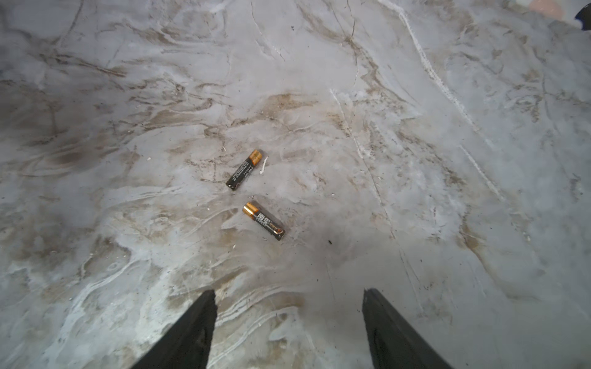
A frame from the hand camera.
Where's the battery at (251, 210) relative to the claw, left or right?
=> Left
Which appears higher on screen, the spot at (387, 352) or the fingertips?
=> The fingertips
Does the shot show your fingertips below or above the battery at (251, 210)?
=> Below
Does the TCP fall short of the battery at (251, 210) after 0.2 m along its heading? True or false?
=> False
